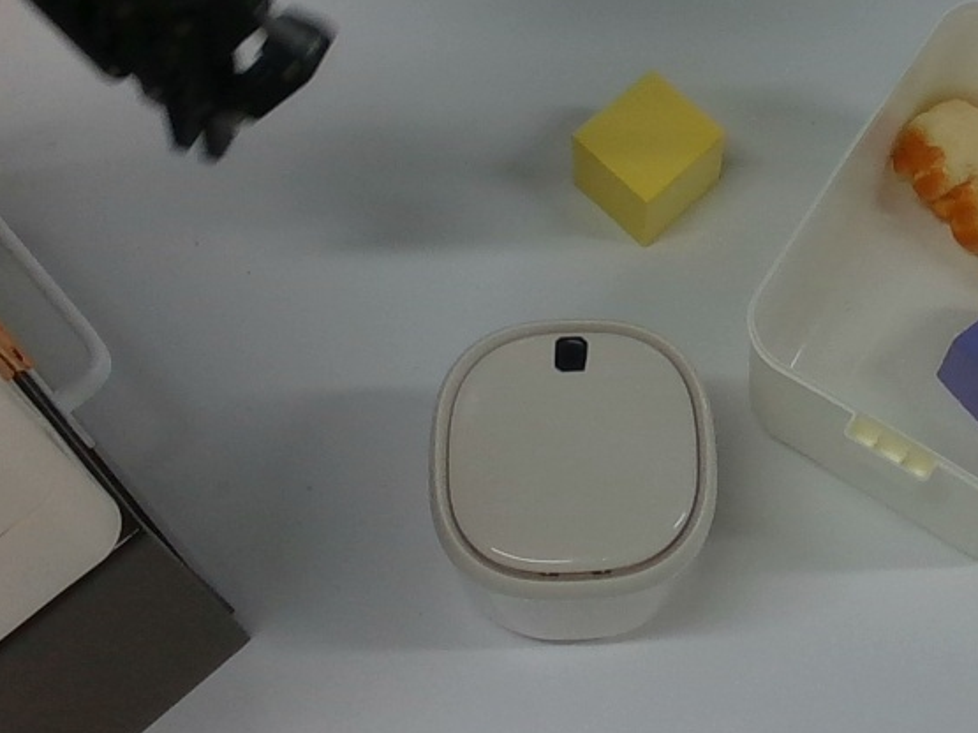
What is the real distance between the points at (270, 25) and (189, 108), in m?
0.098
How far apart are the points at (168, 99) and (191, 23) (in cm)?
7.3
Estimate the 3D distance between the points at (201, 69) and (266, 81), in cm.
2.7
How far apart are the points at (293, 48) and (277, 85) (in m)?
0.020
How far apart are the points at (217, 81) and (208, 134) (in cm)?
3.8
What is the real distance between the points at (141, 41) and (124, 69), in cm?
3.9
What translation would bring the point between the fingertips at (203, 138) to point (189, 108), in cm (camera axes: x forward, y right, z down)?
-1.3, -0.3, -1.3
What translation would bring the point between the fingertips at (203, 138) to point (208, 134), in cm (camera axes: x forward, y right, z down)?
-2.5, 1.0, 0.0
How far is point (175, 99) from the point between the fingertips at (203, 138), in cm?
3.5
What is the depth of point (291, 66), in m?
0.643
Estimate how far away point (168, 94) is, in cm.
69.7
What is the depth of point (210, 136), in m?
0.708
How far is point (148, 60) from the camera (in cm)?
66.3
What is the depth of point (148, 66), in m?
0.664
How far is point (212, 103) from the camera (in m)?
0.681
